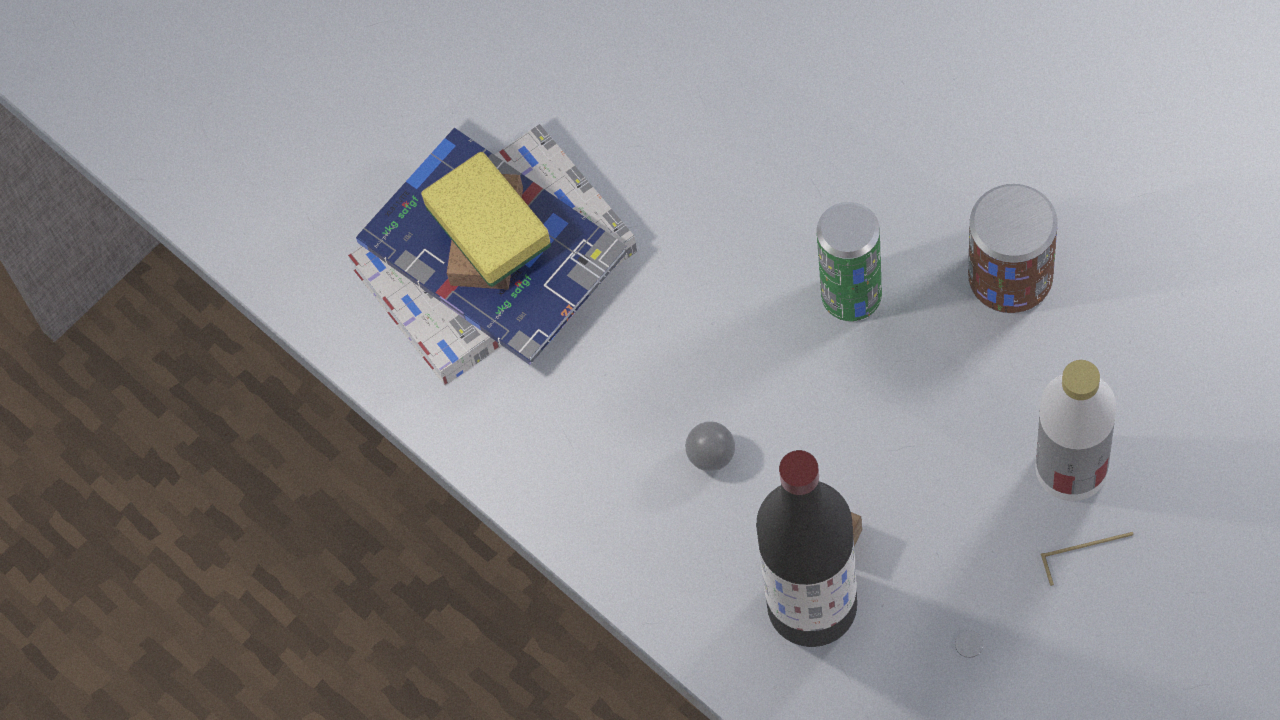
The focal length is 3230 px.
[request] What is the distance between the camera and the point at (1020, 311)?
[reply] Roughly 2.8 m.
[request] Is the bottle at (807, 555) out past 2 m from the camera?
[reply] Yes.
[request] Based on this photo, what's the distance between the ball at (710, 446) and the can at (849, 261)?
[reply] Roughly 0.2 m.
